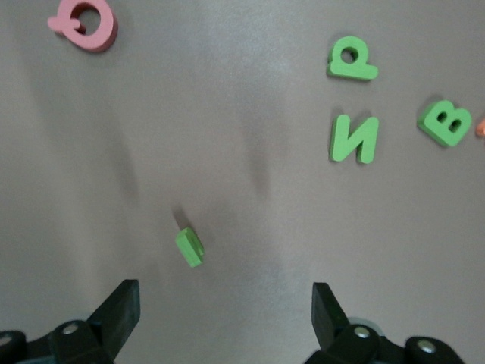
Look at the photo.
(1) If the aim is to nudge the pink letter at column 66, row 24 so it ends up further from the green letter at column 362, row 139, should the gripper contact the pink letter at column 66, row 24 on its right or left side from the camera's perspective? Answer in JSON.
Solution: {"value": "right"}
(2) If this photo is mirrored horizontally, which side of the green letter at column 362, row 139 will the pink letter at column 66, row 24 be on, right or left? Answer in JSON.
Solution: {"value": "right"}
